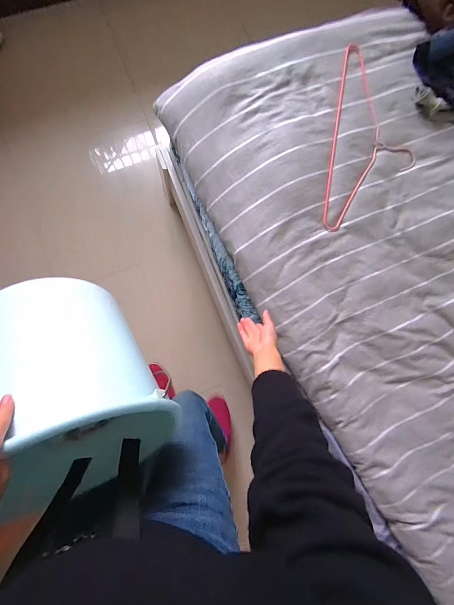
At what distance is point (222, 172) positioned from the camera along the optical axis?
708mm

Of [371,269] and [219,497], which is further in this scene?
[371,269]

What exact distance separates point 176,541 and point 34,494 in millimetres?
299

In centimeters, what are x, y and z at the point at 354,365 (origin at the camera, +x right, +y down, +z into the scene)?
(31.9, 15.8, 70.9)

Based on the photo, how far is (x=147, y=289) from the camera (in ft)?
4.065

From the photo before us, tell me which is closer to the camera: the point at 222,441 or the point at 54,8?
the point at 222,441

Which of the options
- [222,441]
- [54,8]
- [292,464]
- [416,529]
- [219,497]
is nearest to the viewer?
[292,464]

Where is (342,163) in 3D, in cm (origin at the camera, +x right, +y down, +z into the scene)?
(28.2, -34.0, 69.5)

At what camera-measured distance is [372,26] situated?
722mm

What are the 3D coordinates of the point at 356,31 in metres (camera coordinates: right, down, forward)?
(0.328, -0.687, 0.721)

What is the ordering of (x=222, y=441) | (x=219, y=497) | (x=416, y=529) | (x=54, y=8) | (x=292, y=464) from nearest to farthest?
(x=292, y=464) < (x=219, y=497) < (x=416, y=529) < (x=222, y=441) < (x=54, y=8)

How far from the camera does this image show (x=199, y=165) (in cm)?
71.9

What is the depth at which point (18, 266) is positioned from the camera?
118.5cm

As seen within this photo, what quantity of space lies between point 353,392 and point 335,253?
34.4 cm

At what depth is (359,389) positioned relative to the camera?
703mm

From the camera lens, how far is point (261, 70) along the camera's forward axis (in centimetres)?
68.0

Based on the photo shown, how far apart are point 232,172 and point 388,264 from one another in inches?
17.87

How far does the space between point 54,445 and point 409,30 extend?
126.0cm

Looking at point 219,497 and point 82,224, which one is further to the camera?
point 82,224

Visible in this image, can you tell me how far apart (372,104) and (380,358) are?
64.7cm

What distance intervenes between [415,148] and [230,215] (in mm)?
515

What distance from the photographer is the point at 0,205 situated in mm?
1224

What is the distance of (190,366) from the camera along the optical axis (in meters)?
1.150
